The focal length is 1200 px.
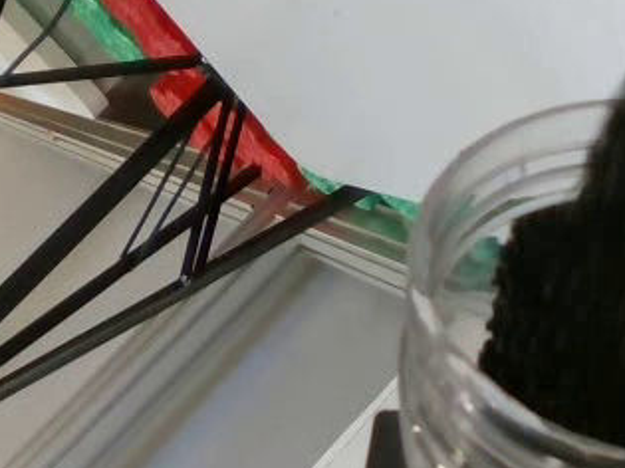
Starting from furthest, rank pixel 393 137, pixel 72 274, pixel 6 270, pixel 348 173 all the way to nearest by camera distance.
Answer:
pixel 6 270
pixel 72 274
pixel 348 173
pixel 393 137

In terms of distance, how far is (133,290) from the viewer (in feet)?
4.71

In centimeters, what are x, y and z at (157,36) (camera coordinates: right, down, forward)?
(-14.6, -18.7, 114.7)

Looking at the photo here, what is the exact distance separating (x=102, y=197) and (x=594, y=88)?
0.60 metres

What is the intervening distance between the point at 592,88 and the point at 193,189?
1038mm

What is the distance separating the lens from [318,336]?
115.2cm

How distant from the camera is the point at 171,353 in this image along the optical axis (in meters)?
1.20

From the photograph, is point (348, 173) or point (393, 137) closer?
point (393, 137)

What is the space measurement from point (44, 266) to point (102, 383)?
223 millimetres

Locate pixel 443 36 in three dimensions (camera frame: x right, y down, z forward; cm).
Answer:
(6.0, -9.1, 55.4)

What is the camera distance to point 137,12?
3.745ft

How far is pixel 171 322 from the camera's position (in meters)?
1.22

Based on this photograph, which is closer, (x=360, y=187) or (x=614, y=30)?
(x=614, y=30)

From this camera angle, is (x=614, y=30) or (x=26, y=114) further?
(x=26, y=114)

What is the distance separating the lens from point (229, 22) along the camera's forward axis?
779mm

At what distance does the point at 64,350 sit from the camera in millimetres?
921

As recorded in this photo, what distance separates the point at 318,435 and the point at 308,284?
0.24 meters

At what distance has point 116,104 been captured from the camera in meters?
1.85

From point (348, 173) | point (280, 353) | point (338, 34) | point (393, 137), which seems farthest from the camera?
point (280, 353)

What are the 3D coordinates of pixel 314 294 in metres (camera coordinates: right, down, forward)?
(0.002, 0.061, 1.211)

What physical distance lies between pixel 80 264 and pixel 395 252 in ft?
2.36

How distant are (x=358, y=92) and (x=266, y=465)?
17.70 inches

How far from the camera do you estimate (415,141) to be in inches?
27.25
